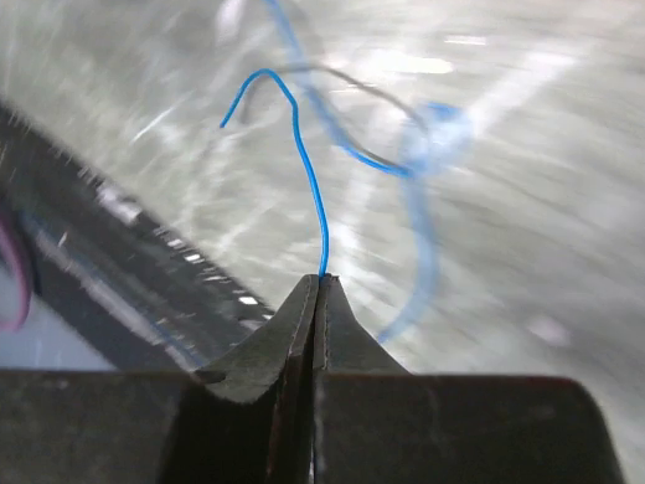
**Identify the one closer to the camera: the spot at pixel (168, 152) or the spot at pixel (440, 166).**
The spot at pixel (440, 166).

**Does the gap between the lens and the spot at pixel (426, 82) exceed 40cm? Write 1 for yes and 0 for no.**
0

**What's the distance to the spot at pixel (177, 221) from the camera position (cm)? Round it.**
26cm.

